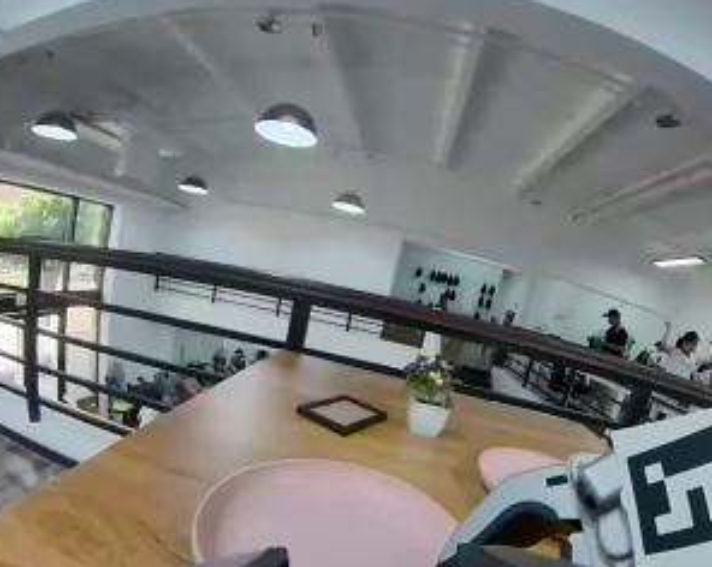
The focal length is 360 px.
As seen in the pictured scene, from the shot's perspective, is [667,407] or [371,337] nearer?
[667,407]

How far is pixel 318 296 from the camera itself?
119.0 centimetres

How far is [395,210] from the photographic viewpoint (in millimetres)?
6246

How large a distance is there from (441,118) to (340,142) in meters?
1.645

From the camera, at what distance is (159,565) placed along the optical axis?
0.714ft

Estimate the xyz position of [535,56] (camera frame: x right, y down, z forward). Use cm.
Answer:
(169.4, -232.9, 327.1)

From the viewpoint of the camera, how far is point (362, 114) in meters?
5.201

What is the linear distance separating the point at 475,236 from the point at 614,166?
2.434 meters

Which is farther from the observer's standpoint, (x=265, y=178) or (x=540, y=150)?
(x=265, y=178)

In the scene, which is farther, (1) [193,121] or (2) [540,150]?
(1) [193,121]

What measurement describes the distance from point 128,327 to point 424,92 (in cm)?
551.0

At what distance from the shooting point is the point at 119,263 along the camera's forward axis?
132.5cm

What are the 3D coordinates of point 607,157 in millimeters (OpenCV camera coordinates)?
(3193, -1802, 4237)

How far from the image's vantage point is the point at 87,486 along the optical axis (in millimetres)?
288

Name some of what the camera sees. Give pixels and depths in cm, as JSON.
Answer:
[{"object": "large plate", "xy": [318, 541], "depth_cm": 28.6}]

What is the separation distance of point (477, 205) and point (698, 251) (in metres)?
3.789

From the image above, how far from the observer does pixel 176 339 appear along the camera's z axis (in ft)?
17.516

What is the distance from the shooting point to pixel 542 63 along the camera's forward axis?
3312 millimetres
